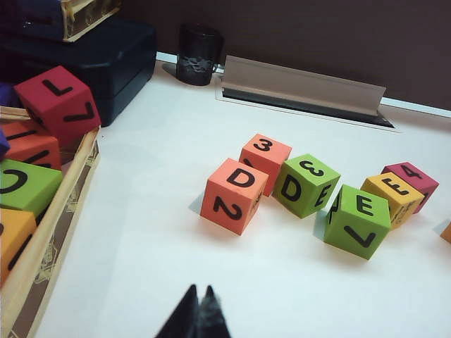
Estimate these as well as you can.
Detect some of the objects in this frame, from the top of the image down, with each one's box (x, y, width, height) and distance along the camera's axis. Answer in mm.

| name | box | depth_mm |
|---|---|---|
| black case | [0, 17, 156, 110] | 426 |
| black mug | [176, 23, 47, 63] | 609 |
| red cube | [15, 66, 86, 80] | 303 |
| wooden box | [0, 107, 99, 231] | 193 |
| orange cube | [3, 120, 58, 50] | 300 |
| orange cube | [239, 134, 53, 62] | 380 |
| green cube | [273, 154, 67, 64] | 360 |
| orange cube | [200, 158, 68, 77] | 312 |
| green cube | [0, 159, 62, 58] | 253 |
| red cube | [382, 162, 57, 51] | 415 |
| yellow cube | [361, 173, 63, 56] | 365 |
| green cube | [323, 184, 68, 75] | 325 |
| orange cube | [0, 208, 36, 77] | 222 |

